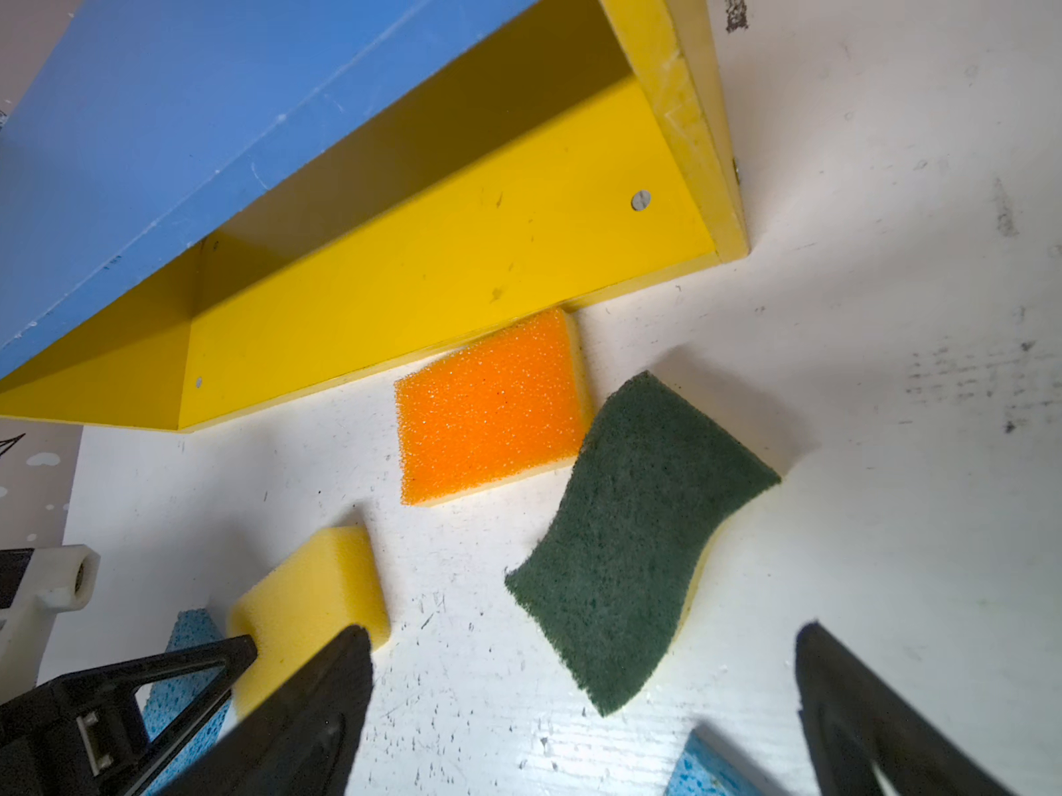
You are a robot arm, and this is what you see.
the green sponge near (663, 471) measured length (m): 0.11
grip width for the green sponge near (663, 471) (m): 0.06
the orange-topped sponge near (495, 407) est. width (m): 0.07
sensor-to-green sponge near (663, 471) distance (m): 0.18
